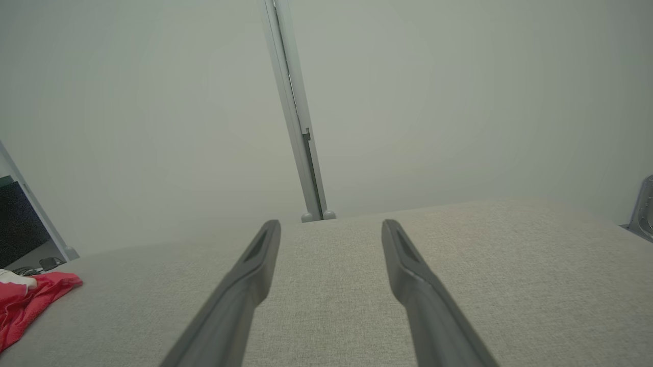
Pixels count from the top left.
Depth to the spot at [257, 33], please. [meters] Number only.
0.625
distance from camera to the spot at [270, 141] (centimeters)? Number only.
73.2
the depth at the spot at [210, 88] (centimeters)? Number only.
68.4
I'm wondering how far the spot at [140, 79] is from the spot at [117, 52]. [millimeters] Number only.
86
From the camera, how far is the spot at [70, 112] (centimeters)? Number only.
73.1
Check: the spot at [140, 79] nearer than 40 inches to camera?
yes
